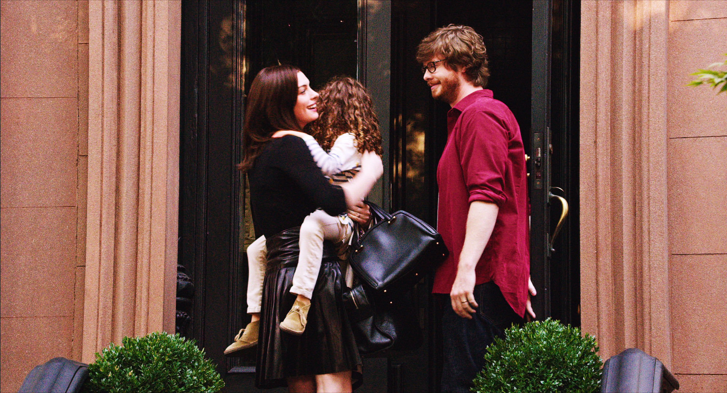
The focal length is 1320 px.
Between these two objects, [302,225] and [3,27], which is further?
[3,27]

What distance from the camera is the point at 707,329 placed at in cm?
736

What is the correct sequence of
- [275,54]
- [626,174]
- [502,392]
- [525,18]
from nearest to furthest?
1. [502,392]
2. [626,174]
3. [275,54]
4. [525,18]

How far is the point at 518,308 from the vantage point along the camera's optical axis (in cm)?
598

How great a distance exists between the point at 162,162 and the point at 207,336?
1271mm

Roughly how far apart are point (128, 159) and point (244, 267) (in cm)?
116

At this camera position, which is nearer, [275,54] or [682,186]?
[682,186]

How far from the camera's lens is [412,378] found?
8977mm

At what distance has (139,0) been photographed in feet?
27.2

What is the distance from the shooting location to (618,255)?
24.2ft

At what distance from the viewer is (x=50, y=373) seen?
6.20m

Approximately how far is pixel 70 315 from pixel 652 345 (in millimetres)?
3562

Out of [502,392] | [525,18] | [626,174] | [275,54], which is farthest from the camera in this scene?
[525,18]

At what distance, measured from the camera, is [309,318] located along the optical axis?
5.96 m

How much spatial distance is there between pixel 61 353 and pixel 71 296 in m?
0.36

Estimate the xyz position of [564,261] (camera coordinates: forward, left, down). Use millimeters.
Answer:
(8375, -1272, 410)

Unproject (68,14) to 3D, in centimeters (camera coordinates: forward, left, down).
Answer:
(840, 188, -116)

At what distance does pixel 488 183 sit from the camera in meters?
5.74

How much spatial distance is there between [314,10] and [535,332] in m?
3.65

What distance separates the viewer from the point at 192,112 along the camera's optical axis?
346 inches

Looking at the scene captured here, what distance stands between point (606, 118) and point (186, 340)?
308 cm

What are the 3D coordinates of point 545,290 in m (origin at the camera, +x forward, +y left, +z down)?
(6.90, -0.95, 0.49)

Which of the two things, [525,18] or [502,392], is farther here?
[525,18]
